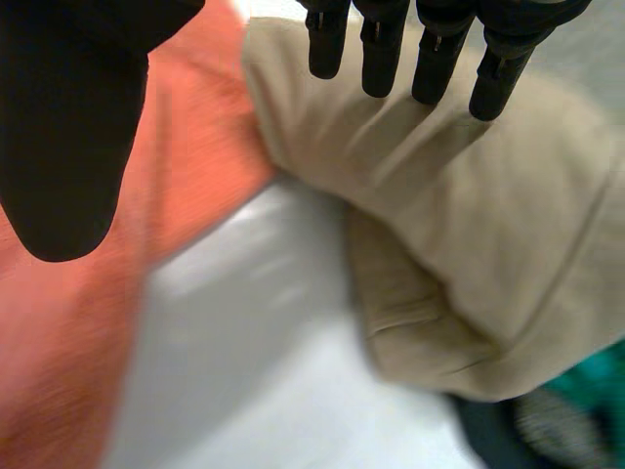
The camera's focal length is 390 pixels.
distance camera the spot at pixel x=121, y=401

approx. 18.7 cm

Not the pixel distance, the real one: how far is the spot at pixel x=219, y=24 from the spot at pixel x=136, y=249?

approx. 20.8 cm

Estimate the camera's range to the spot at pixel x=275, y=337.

approx. 23.7 cm

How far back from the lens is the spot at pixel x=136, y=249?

approx. 21.9 cm

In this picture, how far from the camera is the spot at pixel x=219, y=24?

approx. 31.7 cm

